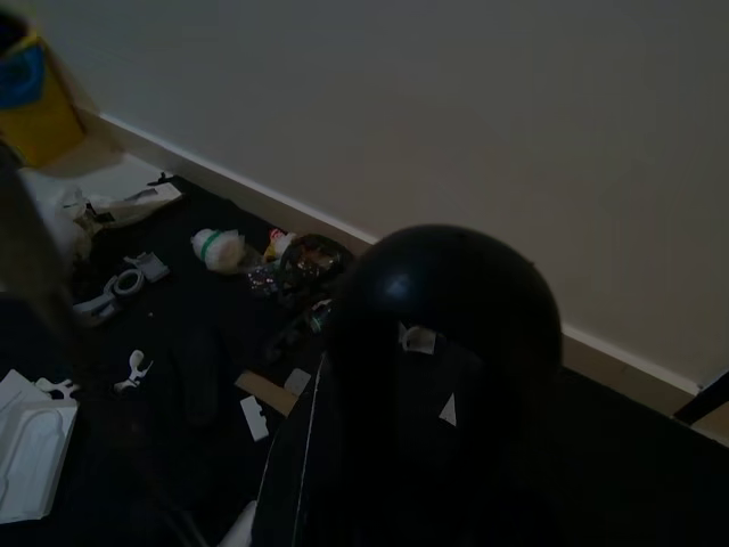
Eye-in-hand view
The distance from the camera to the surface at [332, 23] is 20.8 in.
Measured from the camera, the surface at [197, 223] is 35.1 in away.
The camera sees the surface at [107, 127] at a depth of 40.2 in.
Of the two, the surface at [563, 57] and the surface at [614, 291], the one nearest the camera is the surface at [563, 57].
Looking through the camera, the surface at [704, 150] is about 15.9 in away.
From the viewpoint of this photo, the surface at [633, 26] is 14.6 in away.
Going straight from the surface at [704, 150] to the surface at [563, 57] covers 5.8 in.
